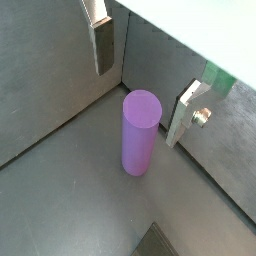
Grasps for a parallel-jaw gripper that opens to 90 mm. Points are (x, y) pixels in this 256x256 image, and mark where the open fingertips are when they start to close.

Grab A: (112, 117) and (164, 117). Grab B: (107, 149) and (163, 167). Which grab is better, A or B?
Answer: A

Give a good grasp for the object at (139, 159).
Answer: [[114, 121], [164, 134]]

